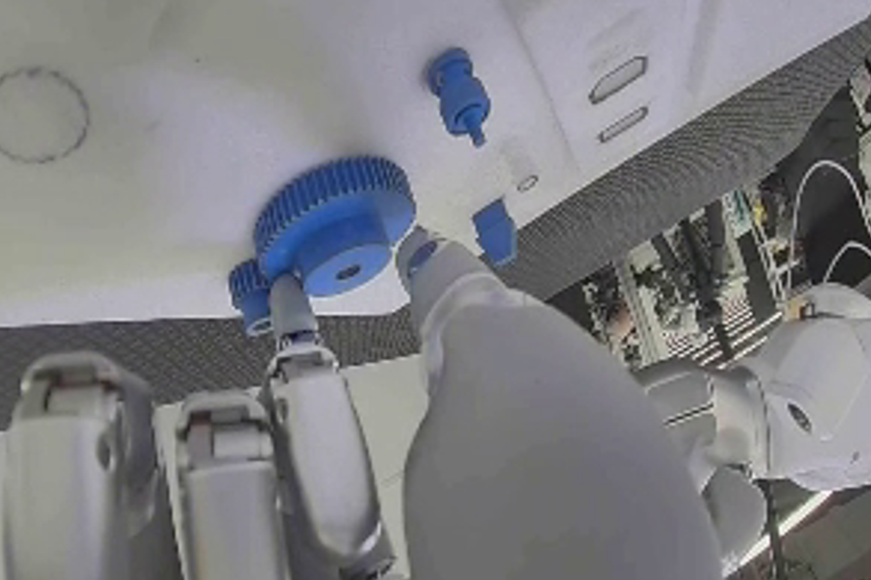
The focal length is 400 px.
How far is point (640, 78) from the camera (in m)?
0.124
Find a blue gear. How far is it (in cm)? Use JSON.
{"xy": [334, 227], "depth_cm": 12.8}
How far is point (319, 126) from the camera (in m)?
0.104
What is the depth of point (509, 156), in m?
0.149
